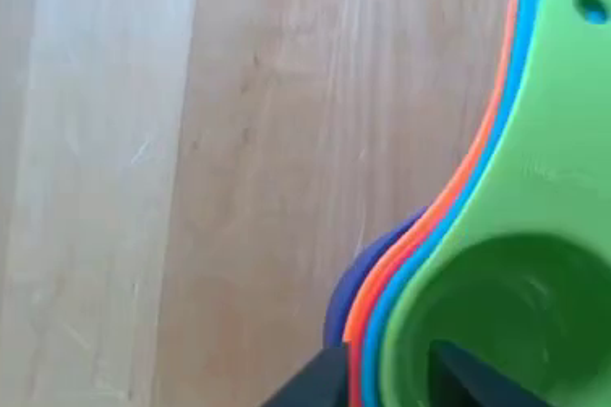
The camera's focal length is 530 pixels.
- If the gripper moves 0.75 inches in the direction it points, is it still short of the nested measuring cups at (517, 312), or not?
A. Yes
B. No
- A
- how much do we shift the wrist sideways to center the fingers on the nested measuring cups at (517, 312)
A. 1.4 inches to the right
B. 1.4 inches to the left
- A
